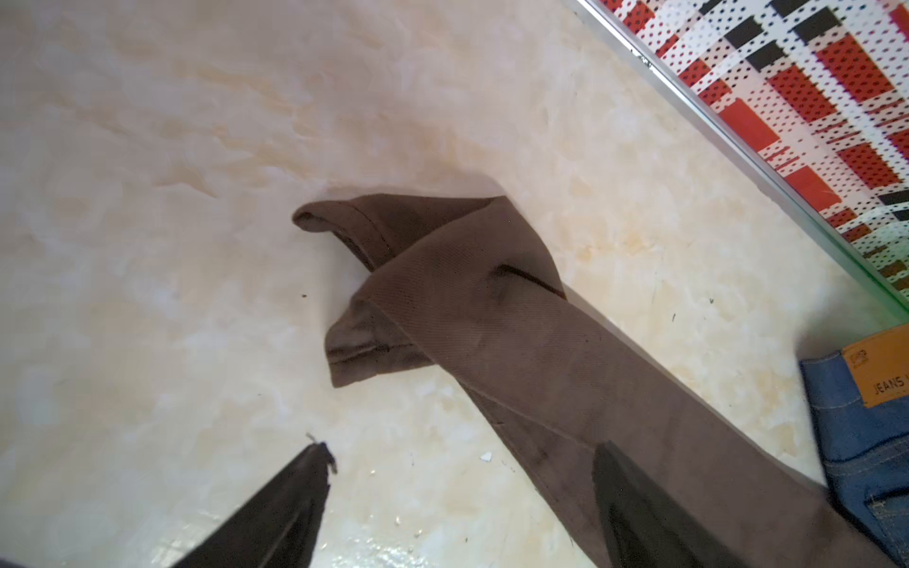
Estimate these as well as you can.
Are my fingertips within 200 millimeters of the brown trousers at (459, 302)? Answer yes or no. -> yes
